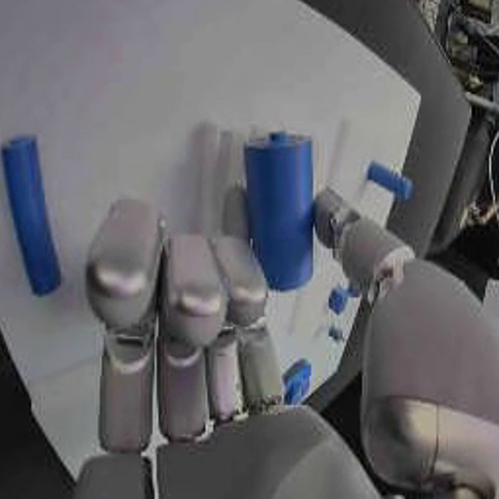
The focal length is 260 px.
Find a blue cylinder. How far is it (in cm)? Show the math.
Position in the image: (280, 198)
Edge pixels: (249, 211), (312, 211)
Size in the image = 312 - 249 = 63 px
Actual size ~ 3.3 cm
Depth = focal length * actual size / size in the image = 260 * 3.3 / 63 = 13.6 cm
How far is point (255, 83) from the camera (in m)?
0.135
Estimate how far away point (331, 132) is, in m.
0.195
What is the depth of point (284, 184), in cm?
12.6
